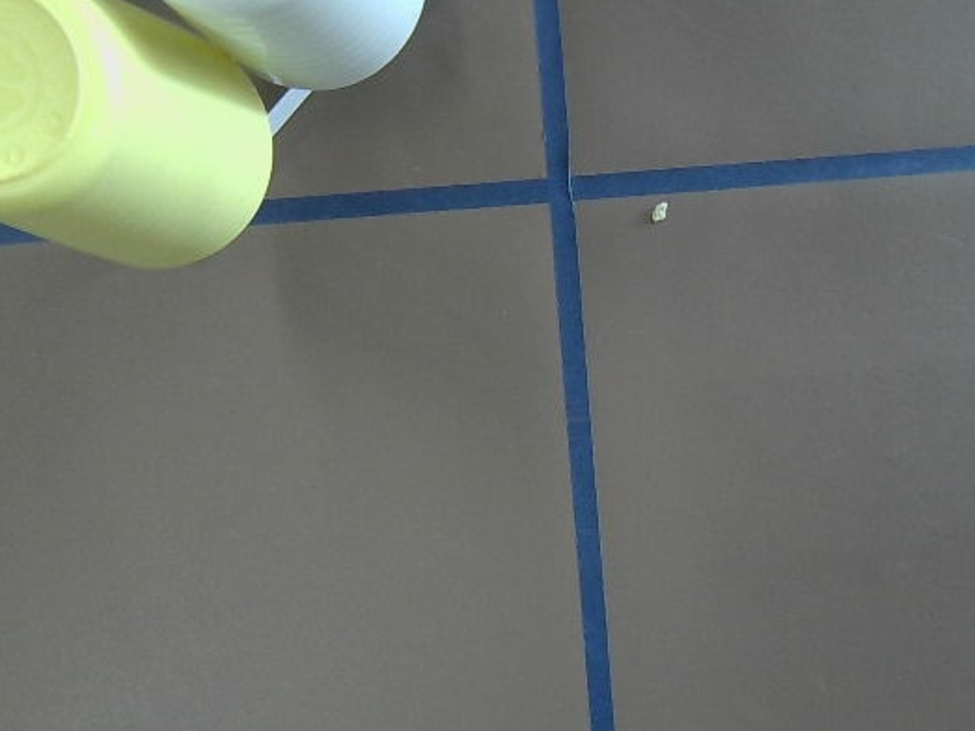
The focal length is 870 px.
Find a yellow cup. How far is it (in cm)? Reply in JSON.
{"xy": [123, 135], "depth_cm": 19.8}
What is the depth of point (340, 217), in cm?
34.8
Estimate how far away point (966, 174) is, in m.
0.349
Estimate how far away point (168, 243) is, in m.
0.245
